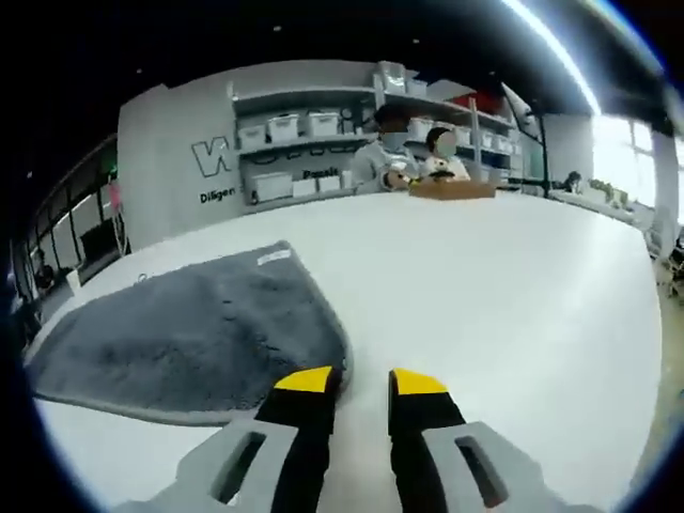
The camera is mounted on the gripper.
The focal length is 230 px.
Prompt: What distance separates the spot at pixel x=353, y=248 from the camera, in centimeters?
Response: 37.5 centimeters.

Prompt: What distance separates the spot at pixel x=437, y=358 from the camera, in centimeters?
Response: 14.2 centimeters.

Prompt: What distance separates the spot at pixel x=295, y=184 from the camera, in centimeters?
Response: 213.8 centimeters.

Prompt: What distance separates the spot at pixel x=441, y=395 from the camera, in centimeters?
Response: 7.8 centimeters.

Prompt: What distance separates the spot at pixel x=295, y=447 from the camera, in centimeters?
Response: 6.1 centimeters.

Prompt: What distance separates the spot at pixel x=206, y=109 from the camera, in centimeters?
Response: 177.7 centimeters.

Prompt: The spot at pixel x=445, y=99 to the spot at pixel x=353, y=248, how far, in centimeters?
Response: 407.1 centimeters.

Prompt: From the spot at pixel x=441, y=395, how far is the spot at pixel x=206, y=109, in centimeters?
Response: 310.5 centimeters.

